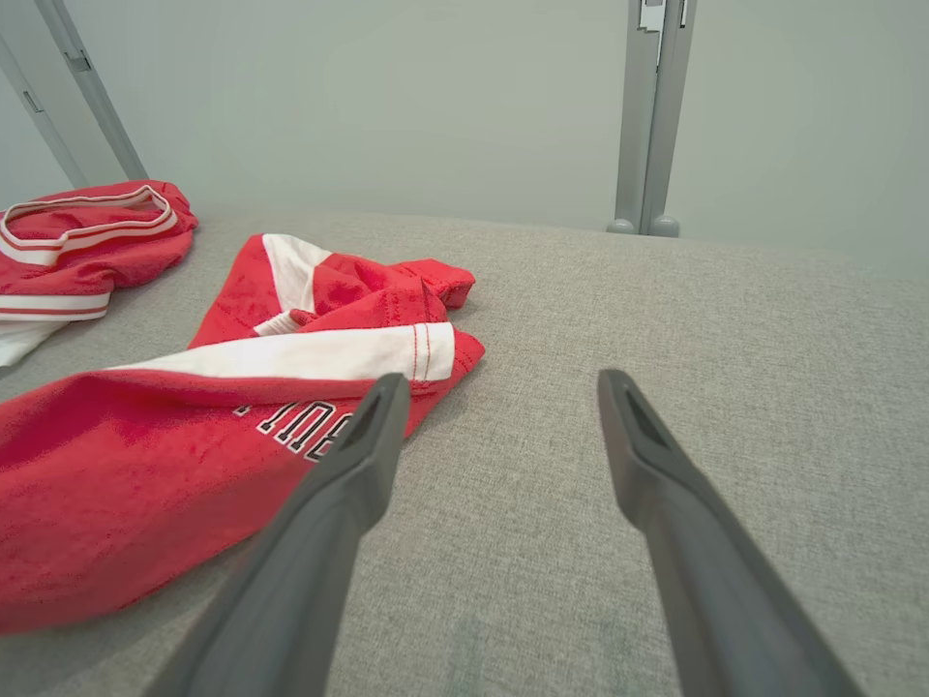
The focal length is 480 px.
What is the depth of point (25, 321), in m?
0.29
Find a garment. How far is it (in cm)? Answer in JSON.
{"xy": [106, 466], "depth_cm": 14.8}
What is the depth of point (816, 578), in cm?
15.5
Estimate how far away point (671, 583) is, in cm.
6.8
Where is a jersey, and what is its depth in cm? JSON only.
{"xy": [30, 252], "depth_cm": 31.5}
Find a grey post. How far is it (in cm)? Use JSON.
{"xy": [662, 117], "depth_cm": 56.1}
